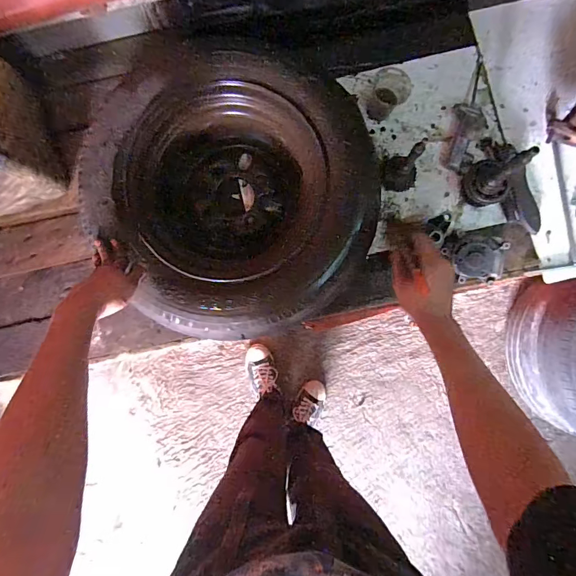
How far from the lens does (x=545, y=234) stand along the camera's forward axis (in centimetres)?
76.2

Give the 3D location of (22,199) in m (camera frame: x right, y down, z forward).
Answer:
(-0.476, -0.158, 0.710)

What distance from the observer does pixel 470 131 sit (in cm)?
74.6

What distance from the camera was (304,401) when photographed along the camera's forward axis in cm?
135.1

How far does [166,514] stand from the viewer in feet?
4.933

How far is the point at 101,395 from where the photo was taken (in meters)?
1.422

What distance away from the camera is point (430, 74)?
790 mm

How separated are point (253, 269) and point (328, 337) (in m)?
0.768

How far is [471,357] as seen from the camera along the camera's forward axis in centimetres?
50.7

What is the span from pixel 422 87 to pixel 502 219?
12.04 inches

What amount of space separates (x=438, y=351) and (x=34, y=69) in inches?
33.67

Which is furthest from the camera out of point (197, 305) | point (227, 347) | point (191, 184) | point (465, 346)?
point (227, 347)

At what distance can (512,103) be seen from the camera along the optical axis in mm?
781

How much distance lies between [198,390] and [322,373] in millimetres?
439

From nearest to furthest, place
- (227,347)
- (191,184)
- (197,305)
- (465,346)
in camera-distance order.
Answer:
(465,346) < (197,305) < (191,184) < (227,347)

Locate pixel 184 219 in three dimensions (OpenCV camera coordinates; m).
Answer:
(-0.191, -0.127, 0.733)

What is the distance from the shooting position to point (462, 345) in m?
0.517

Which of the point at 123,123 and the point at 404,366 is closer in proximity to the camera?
the point at 123,123

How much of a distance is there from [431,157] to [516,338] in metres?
0.796

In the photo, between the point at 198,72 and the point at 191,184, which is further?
the point at 191,184

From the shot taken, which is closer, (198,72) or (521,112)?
(198,72)

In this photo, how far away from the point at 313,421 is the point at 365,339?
1.098ft

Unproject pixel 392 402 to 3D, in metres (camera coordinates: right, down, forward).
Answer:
(0.368, 0.401, 1.392)
